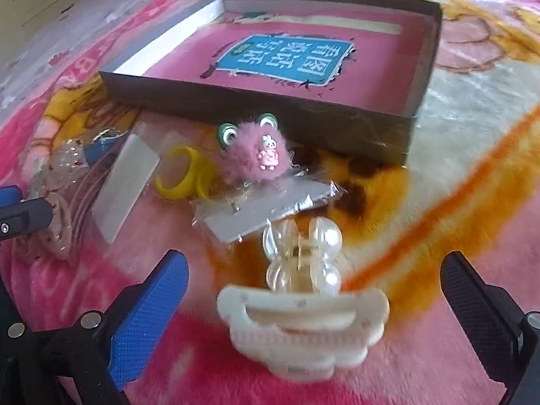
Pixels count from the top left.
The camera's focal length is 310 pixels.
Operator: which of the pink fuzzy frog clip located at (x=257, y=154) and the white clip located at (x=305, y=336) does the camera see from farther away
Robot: the pink fuzzy frog clip
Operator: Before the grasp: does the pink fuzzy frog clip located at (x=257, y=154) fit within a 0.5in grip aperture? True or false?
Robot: false
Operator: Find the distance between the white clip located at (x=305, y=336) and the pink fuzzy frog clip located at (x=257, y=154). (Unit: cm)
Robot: roughly 9.2cm
